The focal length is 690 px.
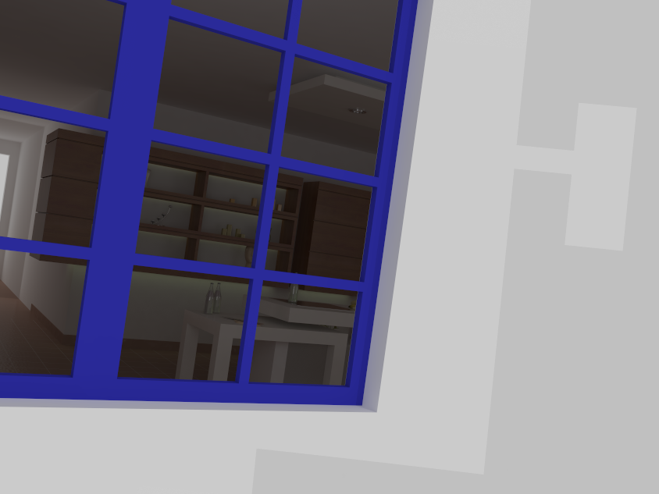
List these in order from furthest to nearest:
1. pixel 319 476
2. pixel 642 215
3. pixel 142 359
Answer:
pixel 142 359, pixel 642 215, pixel 319 476

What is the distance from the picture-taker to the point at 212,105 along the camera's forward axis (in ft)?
22.1

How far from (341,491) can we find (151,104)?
49.6 inches

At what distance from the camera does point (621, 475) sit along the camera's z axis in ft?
9.07

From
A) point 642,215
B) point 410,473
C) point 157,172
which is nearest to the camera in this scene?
point 410,473

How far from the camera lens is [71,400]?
1.76 metres

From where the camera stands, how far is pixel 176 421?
1825 mm

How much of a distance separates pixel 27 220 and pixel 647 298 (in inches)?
367

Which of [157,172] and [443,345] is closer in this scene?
[443,345]

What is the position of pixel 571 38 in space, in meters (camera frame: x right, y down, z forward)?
(0.86, -0.74, 2.49)

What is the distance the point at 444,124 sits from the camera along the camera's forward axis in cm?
223

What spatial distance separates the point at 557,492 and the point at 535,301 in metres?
0.73

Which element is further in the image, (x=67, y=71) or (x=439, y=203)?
(x=67, y=71)

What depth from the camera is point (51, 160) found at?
6.30 m

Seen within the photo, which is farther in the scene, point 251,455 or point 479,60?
point 479,60

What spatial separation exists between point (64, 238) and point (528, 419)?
16.1ft

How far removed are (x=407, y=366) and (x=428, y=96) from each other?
0.86 metres

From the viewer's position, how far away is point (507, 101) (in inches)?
92.8

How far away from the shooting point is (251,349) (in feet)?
6.62

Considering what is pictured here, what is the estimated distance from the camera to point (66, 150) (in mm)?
6196

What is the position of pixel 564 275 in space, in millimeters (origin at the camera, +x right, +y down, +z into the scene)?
(857, 102, 2542)

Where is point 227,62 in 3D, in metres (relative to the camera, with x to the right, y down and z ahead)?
(-0.75, -1.36, 5.07)

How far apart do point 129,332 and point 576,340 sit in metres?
5.27
